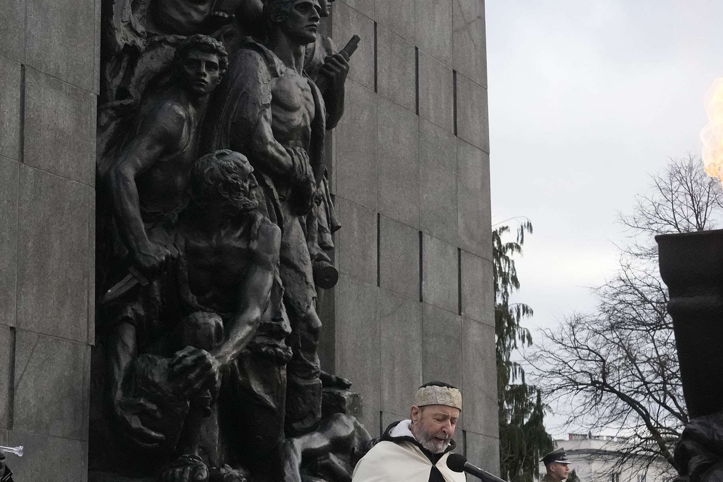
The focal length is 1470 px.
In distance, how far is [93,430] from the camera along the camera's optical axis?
400 inches

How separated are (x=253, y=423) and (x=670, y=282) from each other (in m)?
6.68

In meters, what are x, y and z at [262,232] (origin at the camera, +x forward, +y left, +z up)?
(10.86, 0.73, 0.06)

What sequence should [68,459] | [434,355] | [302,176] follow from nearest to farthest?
[68,459], [302,176], [434,355]

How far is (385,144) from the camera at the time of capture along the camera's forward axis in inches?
563

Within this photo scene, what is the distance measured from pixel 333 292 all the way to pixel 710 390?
8.82 metres

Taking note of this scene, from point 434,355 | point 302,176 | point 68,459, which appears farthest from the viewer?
point 434,355

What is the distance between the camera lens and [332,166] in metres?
13.3

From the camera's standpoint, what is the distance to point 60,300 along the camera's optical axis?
9.89m

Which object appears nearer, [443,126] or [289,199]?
[289,199]

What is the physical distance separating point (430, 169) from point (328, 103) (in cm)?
243

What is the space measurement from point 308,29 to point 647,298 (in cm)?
1931

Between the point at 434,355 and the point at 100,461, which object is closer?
the point at 100,461

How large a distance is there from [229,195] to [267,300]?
832 millimetres

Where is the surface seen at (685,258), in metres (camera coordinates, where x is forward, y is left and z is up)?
(4.16, -0.92, -0.05)

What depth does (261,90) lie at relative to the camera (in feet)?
37.3

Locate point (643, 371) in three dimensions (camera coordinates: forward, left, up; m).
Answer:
(30.56, -5.89, -2.73)

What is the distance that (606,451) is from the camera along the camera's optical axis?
33222 millimetres

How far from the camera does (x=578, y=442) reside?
67.3 m

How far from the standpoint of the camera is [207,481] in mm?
9942

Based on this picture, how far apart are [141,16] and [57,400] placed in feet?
10.3

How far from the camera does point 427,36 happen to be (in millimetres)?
15342

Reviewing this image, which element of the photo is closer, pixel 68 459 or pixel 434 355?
pixel 68 459
